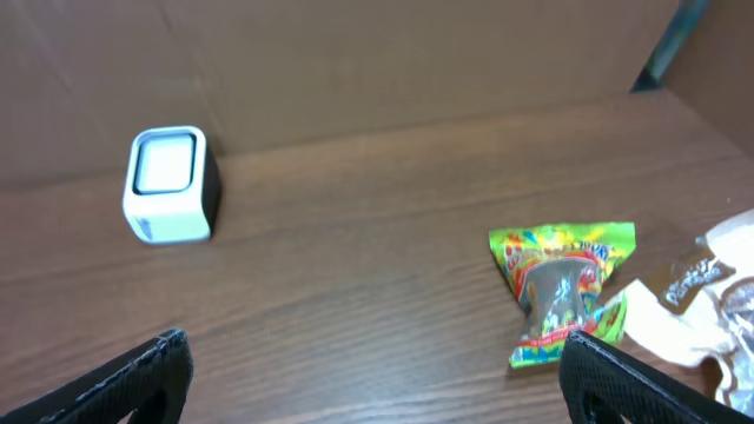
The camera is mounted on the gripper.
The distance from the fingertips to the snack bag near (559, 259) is 31.8cm.
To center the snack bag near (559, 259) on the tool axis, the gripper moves 17.3cm right and 12.1cm down.
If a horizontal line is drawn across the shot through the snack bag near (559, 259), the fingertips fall below it.
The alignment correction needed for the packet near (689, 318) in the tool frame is 29.6cm right and 16.9cm down.
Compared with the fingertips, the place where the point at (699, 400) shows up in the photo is lower.
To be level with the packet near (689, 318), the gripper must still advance 21.2cm.
